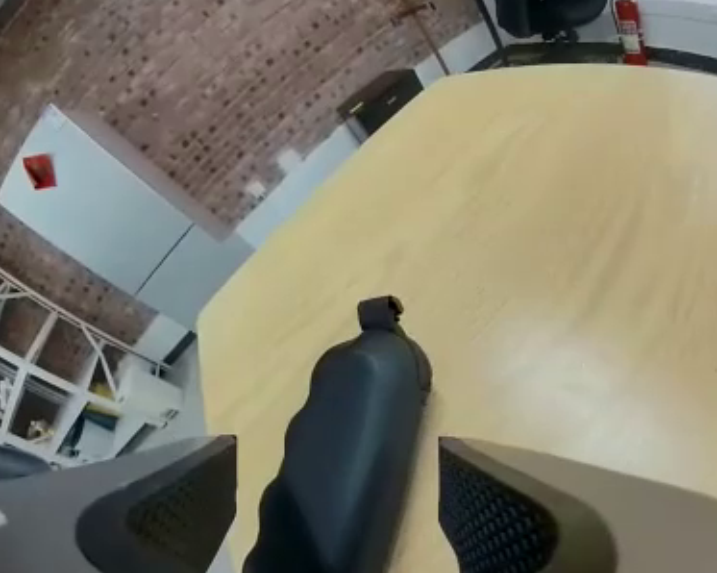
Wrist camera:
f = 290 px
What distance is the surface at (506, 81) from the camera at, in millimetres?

That's 333 mm.

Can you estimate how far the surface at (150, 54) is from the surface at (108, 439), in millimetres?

Close to 2678 mm.

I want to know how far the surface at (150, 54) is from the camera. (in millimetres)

It's roughly 1137 mm from the lens.

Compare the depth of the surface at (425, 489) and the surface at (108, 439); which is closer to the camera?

That would be the surface at (425, 489).

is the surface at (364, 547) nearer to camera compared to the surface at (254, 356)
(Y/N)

Y

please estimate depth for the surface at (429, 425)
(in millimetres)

About 151 mm.

